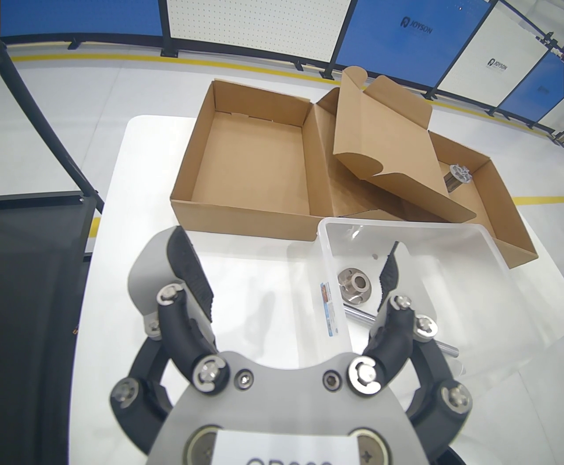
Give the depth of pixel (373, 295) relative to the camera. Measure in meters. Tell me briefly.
0.34 meters from the camera.
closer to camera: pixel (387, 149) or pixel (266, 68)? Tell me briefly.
That's pixel (387, 149).
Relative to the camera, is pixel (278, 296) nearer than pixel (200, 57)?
Yes.
